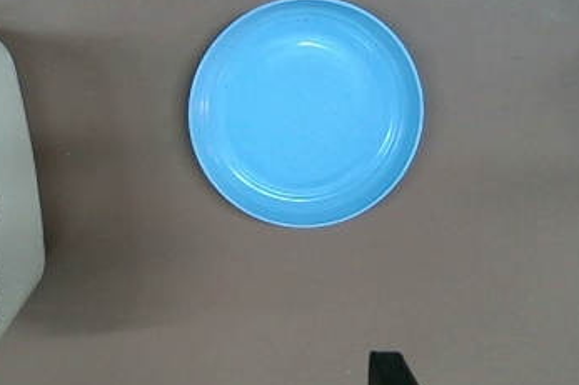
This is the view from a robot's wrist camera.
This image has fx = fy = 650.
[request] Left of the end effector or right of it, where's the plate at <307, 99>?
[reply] Right
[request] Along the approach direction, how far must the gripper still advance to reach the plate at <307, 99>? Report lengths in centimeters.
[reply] ~40.2 centimeters
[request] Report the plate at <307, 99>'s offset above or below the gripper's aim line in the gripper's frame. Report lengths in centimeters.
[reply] 4.7 centimeters up
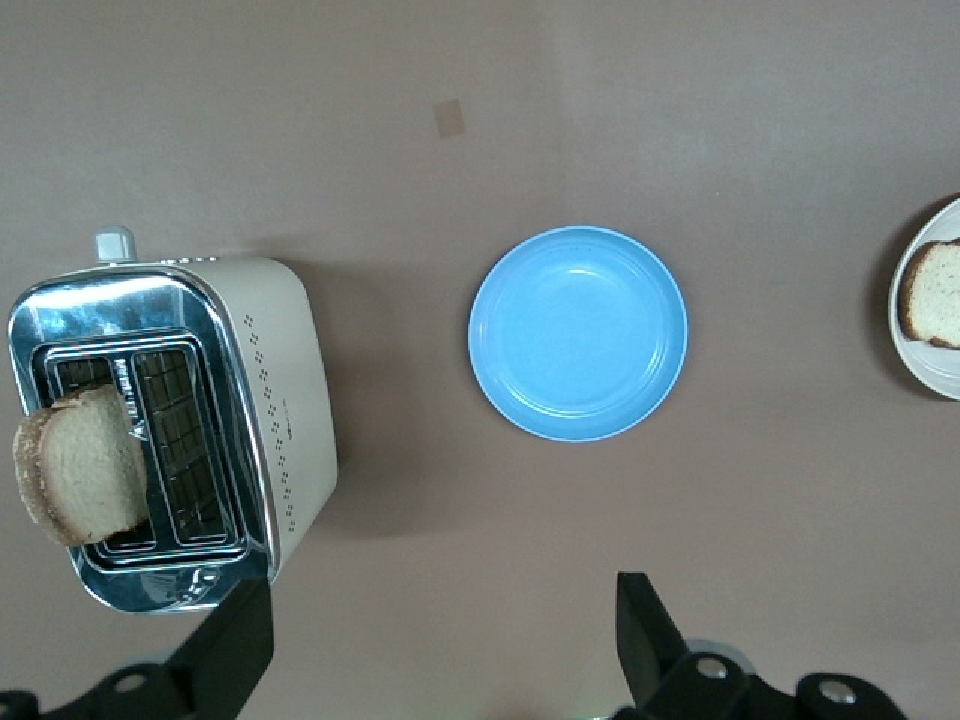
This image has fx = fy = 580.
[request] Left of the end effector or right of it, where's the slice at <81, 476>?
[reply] Left
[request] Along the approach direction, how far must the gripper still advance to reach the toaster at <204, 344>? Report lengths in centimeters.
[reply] ~21.6 centimeters
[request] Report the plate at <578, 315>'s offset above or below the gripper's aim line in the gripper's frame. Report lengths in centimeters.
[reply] 7.6 centimeters up
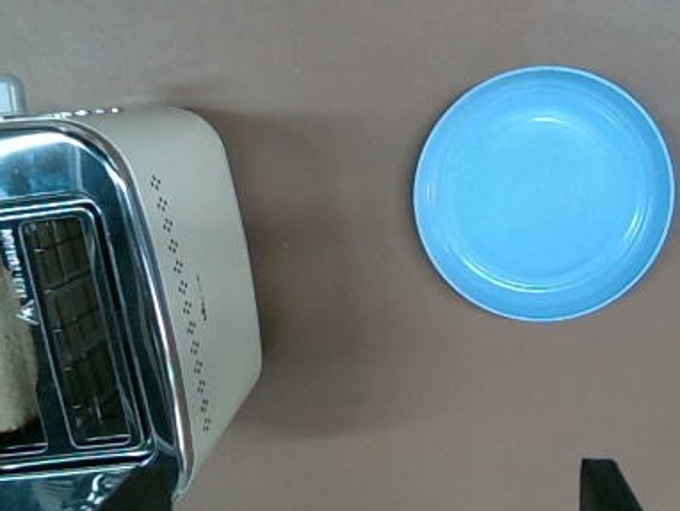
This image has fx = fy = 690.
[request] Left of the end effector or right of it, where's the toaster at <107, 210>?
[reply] Left
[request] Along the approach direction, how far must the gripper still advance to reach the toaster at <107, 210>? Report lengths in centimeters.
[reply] ~22.0 centimeters
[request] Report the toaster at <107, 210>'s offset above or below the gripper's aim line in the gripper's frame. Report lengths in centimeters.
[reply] 4.5 centimeters up
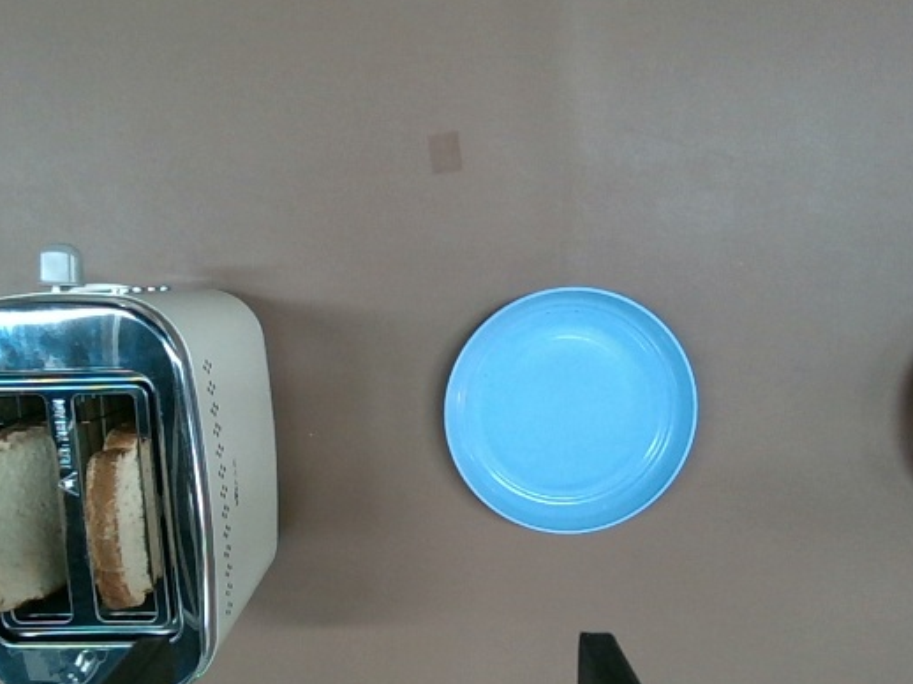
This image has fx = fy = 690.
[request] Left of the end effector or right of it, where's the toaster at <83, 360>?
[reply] Left
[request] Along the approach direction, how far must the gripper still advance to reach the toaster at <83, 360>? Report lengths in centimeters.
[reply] ~22.0 centimeters
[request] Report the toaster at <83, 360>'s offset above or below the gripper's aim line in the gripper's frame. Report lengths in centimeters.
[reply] 6.0 centimeters up
